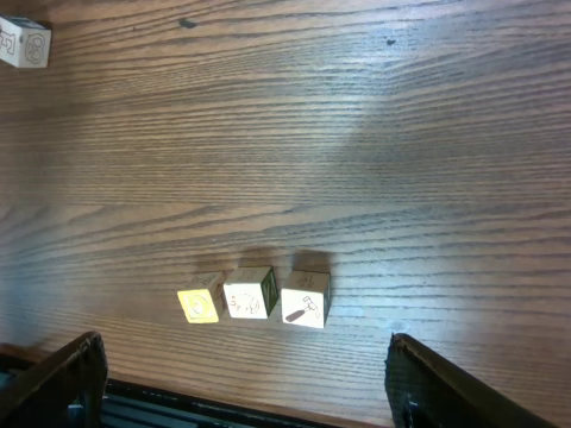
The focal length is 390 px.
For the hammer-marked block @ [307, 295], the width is 1.3 in.
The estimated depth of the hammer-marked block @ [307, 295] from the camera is 10.6 in.
